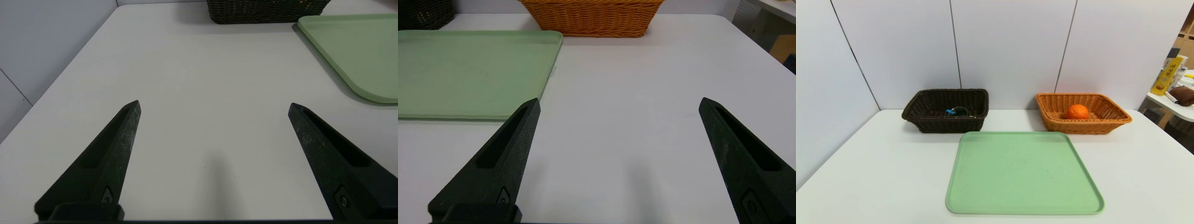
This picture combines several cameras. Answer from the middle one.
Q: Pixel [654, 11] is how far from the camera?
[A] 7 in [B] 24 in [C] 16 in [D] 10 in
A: [C]
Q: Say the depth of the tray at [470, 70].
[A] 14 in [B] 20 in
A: [A]
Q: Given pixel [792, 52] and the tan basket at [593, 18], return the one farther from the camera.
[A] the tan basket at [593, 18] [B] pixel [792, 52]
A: [B]
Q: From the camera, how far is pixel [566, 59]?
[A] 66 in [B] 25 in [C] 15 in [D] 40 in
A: [C]
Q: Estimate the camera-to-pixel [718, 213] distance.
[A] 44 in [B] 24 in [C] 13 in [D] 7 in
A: [D]
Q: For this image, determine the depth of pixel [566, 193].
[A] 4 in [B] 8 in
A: [B]
